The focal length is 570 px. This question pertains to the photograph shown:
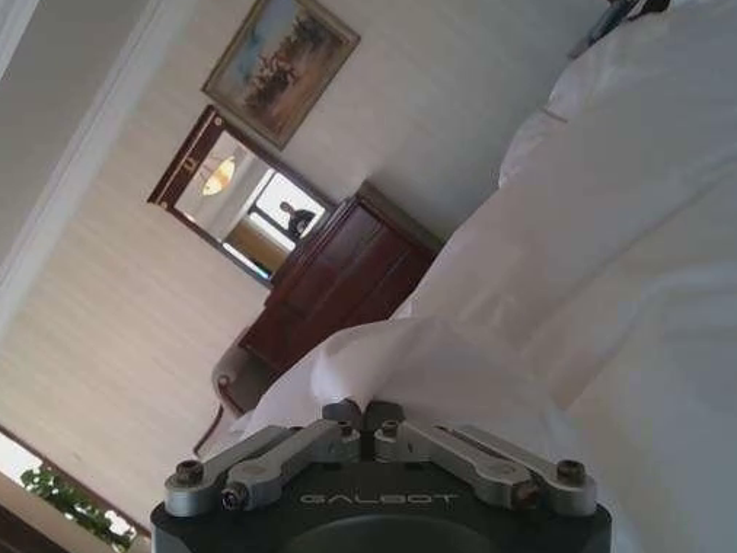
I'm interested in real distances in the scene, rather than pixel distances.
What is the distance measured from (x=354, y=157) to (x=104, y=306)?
2.063 meters

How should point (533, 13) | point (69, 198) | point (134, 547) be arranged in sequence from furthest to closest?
point (134, 547) → point (69, 198) → point (533, 13)

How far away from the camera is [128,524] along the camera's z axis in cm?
448.5

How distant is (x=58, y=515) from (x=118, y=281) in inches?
102.27

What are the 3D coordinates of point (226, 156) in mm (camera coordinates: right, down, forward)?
(-884, -748, 3505)

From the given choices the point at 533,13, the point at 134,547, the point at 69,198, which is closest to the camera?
the point at 533,13

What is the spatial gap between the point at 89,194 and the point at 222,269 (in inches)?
40.07

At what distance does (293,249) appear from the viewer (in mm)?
3652

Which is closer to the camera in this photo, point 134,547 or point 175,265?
point 175,265

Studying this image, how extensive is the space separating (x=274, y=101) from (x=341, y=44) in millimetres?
513

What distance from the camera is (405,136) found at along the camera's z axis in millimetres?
3436

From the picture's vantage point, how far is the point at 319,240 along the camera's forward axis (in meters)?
3.174

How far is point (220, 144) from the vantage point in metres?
3.486

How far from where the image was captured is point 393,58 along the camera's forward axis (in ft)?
10.866

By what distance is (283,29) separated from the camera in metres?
3.296

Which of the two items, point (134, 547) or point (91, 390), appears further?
point (134, 547)

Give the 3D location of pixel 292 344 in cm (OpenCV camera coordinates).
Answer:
(-45.5, 40.2, 336.3)

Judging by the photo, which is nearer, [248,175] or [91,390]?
[248,175]

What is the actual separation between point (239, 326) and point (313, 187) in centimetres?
110.0

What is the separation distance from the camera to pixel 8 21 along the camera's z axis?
2417mm

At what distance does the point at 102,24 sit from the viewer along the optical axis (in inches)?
117.24

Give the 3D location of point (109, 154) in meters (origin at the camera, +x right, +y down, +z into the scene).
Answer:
(-1.677, -0.791, 3.597)

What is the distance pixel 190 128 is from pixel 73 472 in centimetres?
291.0
